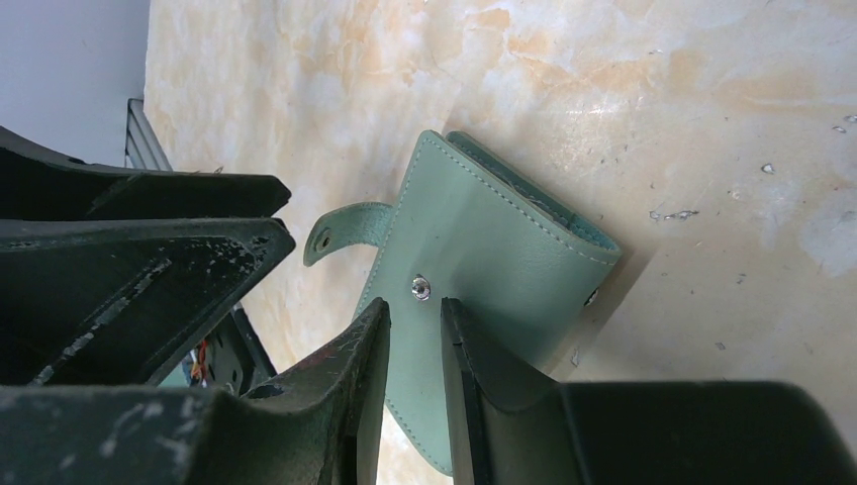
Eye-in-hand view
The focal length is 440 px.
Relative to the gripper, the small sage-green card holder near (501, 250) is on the right.
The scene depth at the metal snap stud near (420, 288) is 6.2 inches.
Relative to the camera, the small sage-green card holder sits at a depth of 5.2 inches.
